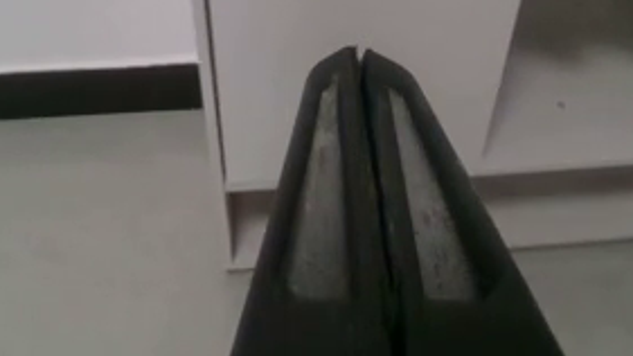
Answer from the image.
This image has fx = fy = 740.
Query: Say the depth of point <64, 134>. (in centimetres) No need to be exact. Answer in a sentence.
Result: Looking through the camera, point <64, 134> is about 103 cm away.
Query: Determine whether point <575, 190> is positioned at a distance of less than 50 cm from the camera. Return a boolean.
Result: False
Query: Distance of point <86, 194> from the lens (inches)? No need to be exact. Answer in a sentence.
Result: In camera coordinates, point <86, 194> has a depth of 38 in.
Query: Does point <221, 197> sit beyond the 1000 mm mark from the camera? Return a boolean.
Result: False
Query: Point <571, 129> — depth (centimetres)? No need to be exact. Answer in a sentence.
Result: The estimated depth of point <571, 129> from the camera is 86 cm.
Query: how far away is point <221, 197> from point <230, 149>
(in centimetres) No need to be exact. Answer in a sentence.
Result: A string stretched from point <230, 149> to point <221, 197> would measure 7 cm.
